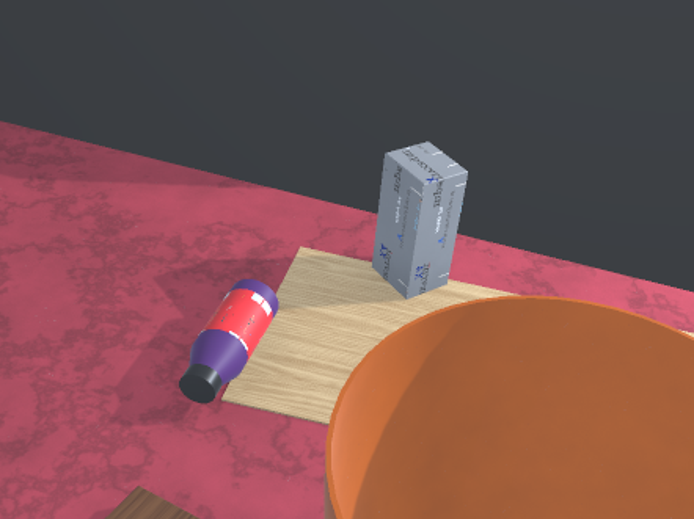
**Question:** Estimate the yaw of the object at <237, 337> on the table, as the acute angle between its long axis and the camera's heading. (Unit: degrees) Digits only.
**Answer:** 14

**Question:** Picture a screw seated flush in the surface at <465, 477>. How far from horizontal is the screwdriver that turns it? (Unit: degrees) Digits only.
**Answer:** 12

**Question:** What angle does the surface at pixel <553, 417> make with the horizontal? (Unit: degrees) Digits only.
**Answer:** 81

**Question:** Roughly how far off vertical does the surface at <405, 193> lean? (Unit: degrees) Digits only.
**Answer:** 0

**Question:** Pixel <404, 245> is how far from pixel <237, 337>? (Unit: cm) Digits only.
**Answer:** 18

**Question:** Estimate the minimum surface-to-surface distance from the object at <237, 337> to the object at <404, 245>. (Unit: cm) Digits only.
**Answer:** 12

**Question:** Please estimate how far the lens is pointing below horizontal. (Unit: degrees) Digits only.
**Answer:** 37

